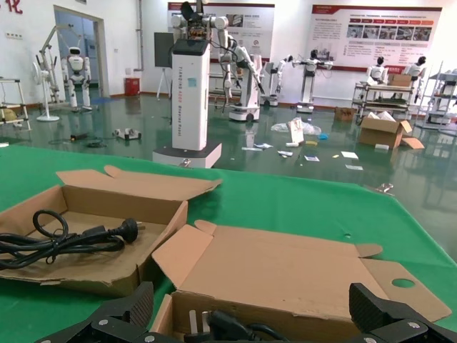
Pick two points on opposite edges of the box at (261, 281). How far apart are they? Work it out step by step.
True size ≈ 29.9 cm
Opposite edges: (169, 278), (424, 287)
Apparent size = √((424 − 169)² + (287 − 278)²) = 255 px
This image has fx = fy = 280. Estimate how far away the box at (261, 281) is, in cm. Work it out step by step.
Distance = focal length × true size / apparent size = 280 × 29.9 / 255 = 32.8 cm
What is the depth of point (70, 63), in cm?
551.1
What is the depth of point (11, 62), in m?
4.770
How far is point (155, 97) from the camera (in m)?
7.414
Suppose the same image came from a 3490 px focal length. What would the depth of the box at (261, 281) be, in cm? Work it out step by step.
Distance = focal length × true size / apparent size = 3490 × 29.9 / 255 = 409.2 cm
